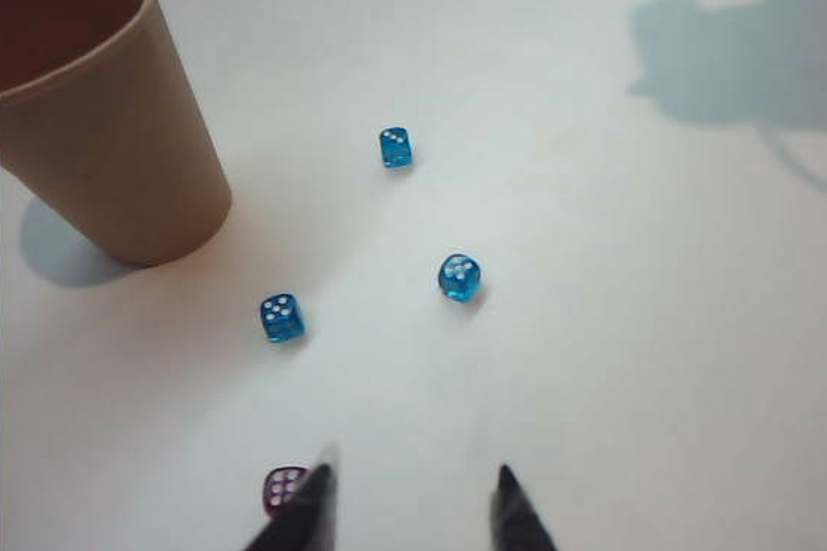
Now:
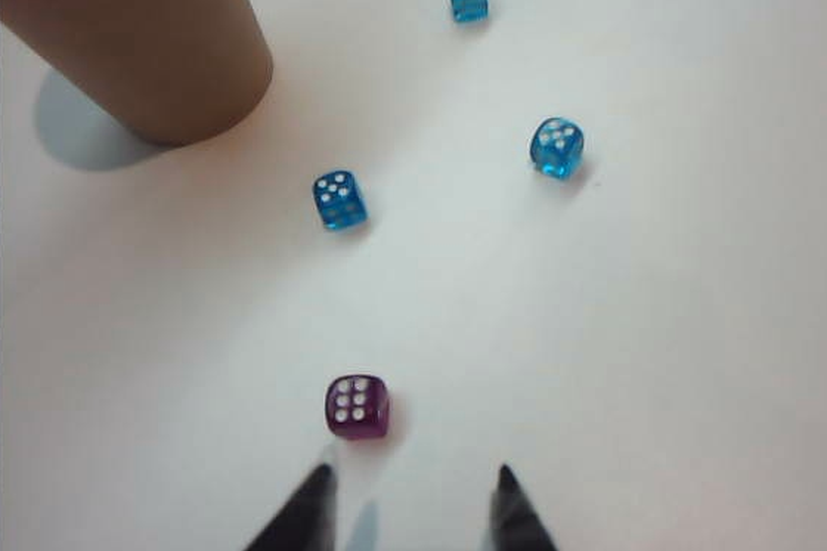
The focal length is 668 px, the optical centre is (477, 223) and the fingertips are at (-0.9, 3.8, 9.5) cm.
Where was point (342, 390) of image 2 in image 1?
[277, 480]
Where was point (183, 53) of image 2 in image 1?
[160, 197]
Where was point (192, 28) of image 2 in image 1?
[169, 178]
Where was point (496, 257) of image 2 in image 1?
[408, 366]
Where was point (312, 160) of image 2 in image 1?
[260, 282]
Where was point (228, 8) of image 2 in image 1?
[198, 160]
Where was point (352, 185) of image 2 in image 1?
[292, 306]
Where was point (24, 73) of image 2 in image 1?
[15, 200]
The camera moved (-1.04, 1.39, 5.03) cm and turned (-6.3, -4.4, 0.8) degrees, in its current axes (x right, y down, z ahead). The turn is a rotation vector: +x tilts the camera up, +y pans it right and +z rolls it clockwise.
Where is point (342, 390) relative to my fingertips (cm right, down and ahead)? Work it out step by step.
Same point in image 1: (277, 480)
Lens distortion: small
Corrected for the turn = (277, 480) rotated by (6.3, 4.4, -0.8) degrees = (341, 397)
Shift in y = 397 - 390 = 7 px, too small to triangulate
Depth by eye ≈ 15.1 cm
Right of the camera = (x - centre x) × depth / focal length = (342 - 477) × 15.1 / 668 = -3.1 cm
Down from the camera = (y - centre y) × depth / focal length = (390 - 223) × 15.1 / 668 = 3.8 cm
Offset = (right, down, depth) - fingertips = (-3.1, 3.8, 15.1) - (-0.9, 3.8, 9.5) = (-2.2, 0.0, 5.6) cm
Between the fingers? no
